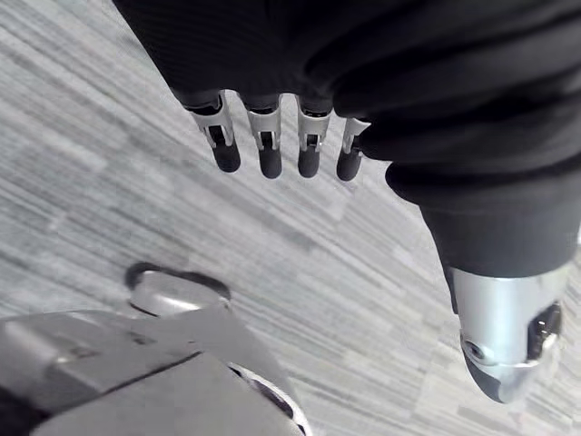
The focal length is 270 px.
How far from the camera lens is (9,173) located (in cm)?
41.9

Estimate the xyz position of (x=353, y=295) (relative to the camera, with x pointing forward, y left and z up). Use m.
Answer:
(0.705, -0.141, -0.179)

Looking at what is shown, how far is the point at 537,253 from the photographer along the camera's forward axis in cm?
8.0

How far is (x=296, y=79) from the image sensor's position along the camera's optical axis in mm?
80

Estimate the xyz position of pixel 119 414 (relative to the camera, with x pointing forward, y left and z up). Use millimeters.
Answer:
(153, 102, -106)

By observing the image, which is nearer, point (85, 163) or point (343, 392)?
point (85, 163)

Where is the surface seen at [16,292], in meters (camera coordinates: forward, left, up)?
(0.423, 0.447, -0.103)

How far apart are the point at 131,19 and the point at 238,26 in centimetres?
3.0

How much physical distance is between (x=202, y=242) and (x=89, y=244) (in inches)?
7.22

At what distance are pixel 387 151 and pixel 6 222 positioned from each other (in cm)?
59.2

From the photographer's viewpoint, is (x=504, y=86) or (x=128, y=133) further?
(x=128, y=133)

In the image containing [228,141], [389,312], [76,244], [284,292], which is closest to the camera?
[228,141]

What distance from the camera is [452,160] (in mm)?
64

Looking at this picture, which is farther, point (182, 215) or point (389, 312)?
point (389, 312)

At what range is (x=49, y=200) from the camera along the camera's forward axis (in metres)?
0.441

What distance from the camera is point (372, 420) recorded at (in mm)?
723

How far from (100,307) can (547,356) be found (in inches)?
22.78

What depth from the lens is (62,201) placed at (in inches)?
17.65

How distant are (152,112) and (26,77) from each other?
18.6cm

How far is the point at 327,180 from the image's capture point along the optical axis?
0.674 meters

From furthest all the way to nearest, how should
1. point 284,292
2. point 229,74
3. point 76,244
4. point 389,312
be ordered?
point 389,312, point 284,292, point 76,244, point 229,74

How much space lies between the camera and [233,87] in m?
0.094

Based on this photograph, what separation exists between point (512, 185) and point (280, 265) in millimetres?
568
